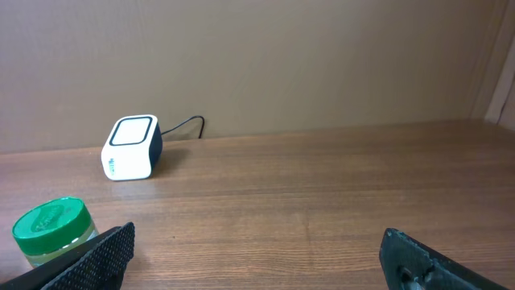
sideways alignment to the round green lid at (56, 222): 20 cm left.
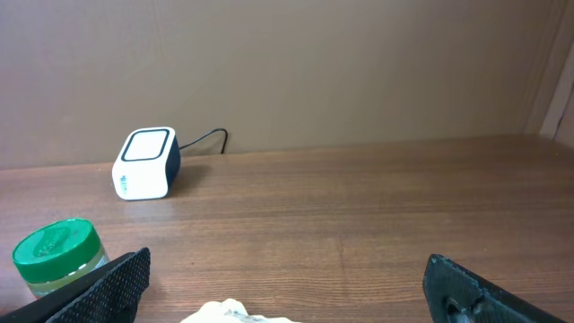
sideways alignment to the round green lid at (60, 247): 21 cm left.
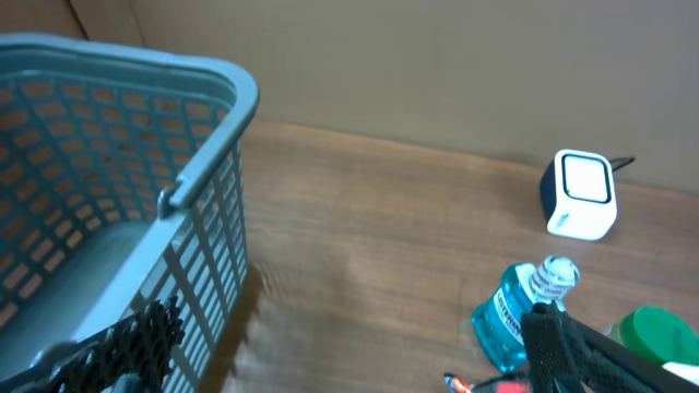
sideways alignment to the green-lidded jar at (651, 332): 32 cm right.
